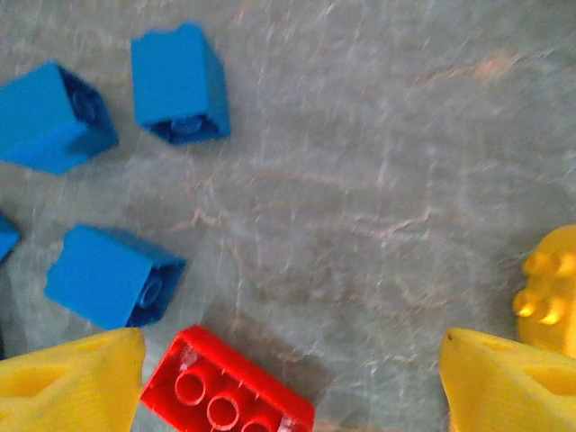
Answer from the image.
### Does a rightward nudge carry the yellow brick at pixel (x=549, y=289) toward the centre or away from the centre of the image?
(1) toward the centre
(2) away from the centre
2

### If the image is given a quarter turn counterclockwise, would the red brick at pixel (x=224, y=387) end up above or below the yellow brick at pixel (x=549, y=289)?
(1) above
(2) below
2

